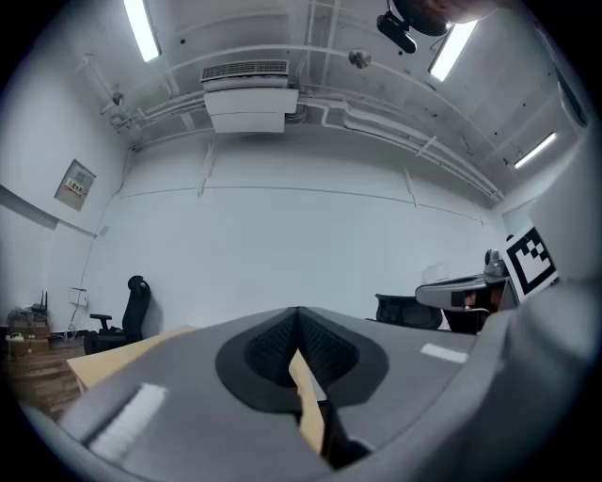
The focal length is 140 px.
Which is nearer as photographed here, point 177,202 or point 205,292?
point 205,292

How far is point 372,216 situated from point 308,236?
29.20 inches

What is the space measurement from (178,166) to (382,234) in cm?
258.1

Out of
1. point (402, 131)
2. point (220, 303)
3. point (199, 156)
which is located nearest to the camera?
point (220, 303)

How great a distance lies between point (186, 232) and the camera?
116.4cm

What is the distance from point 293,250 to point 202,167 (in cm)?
147.6

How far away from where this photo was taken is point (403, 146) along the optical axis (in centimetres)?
137.6

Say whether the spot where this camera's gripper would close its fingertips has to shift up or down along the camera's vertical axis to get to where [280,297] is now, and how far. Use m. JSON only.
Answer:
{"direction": "down", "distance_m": 0.425}

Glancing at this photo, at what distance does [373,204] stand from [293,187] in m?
0.906

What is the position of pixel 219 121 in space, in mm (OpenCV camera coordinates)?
(-903, -1334, 1216)

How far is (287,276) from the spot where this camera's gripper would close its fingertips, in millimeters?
1076

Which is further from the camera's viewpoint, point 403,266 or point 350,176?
point 350,176

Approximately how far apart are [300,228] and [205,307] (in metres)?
1.085

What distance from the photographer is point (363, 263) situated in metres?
1.243

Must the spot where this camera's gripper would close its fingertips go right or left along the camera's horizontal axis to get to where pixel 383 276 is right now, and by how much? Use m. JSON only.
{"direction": "right", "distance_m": 0.800}

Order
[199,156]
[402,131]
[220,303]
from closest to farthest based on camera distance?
[220,303], [402,131], [199,156]

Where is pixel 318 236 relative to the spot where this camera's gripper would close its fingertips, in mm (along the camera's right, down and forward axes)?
(167, -73, 1165)

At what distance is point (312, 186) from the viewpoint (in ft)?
4.722

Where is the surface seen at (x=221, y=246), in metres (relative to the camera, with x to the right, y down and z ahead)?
(-0.687, 0.064, 1.168)

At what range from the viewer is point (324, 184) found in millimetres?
1462

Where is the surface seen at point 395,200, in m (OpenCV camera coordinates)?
(1.176, -0.464, 1.509)

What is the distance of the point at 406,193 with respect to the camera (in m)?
1.571

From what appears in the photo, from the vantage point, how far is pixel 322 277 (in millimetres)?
1173

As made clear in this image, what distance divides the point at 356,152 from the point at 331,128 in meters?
0.610

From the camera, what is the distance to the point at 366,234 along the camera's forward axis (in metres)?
1.330

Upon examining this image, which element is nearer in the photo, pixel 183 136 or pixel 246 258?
pixel 246 258

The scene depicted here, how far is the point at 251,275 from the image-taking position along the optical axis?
1.123 metres
